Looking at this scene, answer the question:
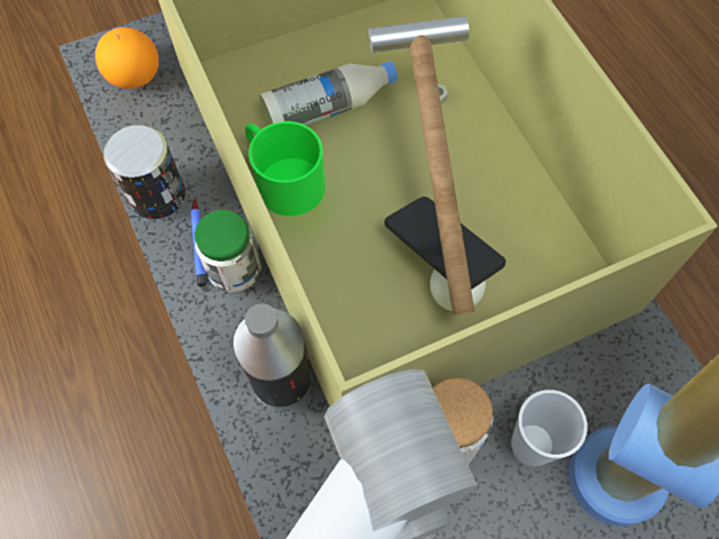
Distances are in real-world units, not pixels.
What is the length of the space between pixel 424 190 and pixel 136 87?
16.76 inches

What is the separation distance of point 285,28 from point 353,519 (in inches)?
32.00

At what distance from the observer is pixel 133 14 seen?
1.939 meters

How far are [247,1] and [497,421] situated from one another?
64.8cm

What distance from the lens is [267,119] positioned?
1.012 metres

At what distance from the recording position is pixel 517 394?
0.864 meters

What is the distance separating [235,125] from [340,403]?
63.7cm

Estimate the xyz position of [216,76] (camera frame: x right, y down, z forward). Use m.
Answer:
(-0.205, -0.276, 1.066)

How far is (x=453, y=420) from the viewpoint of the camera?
0.707 metres

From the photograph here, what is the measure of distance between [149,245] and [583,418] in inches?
22.34

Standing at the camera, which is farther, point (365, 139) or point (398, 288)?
point (365, 139)

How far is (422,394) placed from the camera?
0.484 metres

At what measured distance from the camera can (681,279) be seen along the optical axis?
5.255ft

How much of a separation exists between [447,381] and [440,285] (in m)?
0.167

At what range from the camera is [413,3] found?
1.125 metres

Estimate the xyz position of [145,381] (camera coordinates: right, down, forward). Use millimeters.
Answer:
(-433, 227, 1515)

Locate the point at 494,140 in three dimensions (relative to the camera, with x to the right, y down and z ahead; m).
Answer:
(0.187, -0.178, 1.016)

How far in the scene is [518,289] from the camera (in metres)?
0.919

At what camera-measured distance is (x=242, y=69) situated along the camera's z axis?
1.072m
